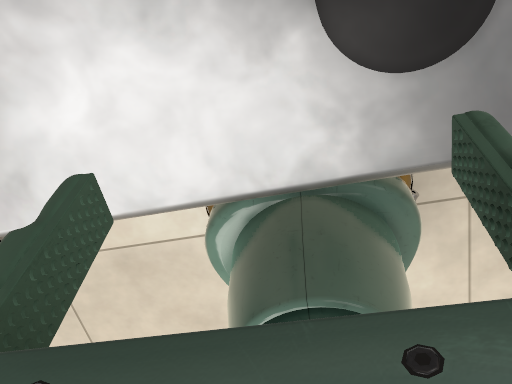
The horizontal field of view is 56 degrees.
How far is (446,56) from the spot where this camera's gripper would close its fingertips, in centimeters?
15.2

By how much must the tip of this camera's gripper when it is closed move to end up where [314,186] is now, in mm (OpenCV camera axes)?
(36, 2, 180)

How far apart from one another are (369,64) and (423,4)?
3.8cm

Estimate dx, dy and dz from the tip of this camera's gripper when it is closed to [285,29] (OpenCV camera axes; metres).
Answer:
(0.013, -0.088, 0.127)

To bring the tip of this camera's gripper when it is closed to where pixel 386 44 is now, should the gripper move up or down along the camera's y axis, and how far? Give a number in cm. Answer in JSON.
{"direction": "up", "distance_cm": 6.9}

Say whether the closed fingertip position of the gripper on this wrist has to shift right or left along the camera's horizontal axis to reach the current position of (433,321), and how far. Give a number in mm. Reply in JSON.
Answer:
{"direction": "right", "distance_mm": 19}

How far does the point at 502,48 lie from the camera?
10.92 inches

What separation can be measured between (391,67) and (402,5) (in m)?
0.03

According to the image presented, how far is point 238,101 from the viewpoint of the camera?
0.30 metres

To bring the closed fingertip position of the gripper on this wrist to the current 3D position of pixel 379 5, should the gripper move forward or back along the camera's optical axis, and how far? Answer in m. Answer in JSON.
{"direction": "forward", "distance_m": 0.084}

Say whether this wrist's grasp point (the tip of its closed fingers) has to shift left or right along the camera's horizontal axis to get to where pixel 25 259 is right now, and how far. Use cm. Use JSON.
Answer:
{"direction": "left", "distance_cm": 6.1}

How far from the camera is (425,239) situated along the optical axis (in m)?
1.31

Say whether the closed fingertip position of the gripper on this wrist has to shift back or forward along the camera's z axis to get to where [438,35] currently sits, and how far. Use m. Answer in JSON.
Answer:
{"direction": "forward", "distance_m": 0.089}

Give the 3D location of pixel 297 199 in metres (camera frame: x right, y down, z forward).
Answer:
(0.082, 0.015, 0.954)

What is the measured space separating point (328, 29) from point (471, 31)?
0.07 metres

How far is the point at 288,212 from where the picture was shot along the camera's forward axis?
3.038ft

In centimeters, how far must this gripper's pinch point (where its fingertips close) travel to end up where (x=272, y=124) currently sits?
16.2

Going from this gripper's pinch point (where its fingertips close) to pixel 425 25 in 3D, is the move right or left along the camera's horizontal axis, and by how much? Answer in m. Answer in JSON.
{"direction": "right", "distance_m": 0.080}

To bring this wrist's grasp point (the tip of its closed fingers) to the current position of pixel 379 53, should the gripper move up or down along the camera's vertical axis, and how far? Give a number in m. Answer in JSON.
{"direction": "up", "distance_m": 0.065}

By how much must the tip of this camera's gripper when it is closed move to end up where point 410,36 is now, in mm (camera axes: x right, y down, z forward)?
(74, -72, 90)
